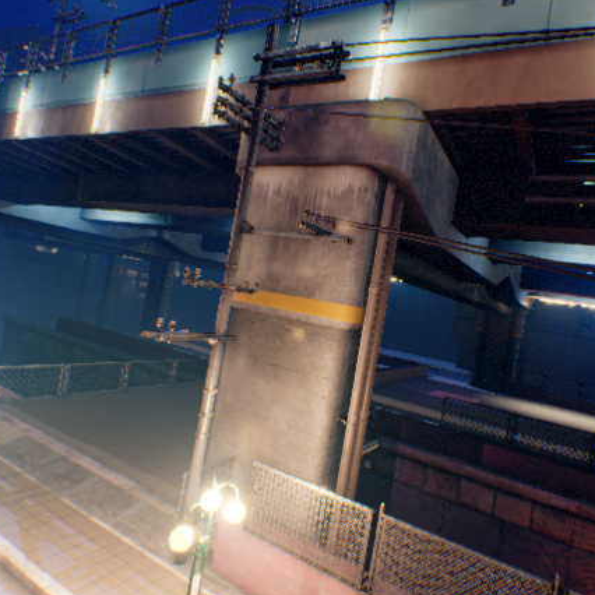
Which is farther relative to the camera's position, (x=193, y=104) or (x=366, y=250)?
(x=193, y=104)

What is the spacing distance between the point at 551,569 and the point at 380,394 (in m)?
13.0

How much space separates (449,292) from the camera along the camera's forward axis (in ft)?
63.2

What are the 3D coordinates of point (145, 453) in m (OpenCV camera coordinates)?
(-4.12, 4.24, 12.55)

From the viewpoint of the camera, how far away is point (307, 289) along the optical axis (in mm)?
9311

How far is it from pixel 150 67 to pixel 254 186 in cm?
680

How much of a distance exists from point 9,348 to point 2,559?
96.7ft

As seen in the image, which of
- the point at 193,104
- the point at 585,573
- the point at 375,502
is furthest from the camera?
the point at 375,502

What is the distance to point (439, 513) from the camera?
16222mm

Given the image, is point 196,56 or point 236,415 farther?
point 196,56

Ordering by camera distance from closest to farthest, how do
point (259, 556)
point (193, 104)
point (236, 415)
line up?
point (259, 556) < point (236, 415) < point (193, 104)

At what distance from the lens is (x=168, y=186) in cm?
1820

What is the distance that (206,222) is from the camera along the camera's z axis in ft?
80.2

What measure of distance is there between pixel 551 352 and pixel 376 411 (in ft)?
108

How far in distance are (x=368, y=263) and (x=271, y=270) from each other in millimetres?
2157

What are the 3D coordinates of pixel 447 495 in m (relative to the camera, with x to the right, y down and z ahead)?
(5.45, 7.11, 16.07)

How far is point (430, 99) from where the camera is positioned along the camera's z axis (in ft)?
29.5

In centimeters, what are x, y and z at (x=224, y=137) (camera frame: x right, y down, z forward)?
(-223, -495, 1377)

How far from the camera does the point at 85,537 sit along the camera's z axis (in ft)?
28.5

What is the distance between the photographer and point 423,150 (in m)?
9.38

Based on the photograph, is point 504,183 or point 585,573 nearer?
point 504,183

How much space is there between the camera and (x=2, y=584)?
24.5 feet

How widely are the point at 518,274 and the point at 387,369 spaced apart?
10.7 m
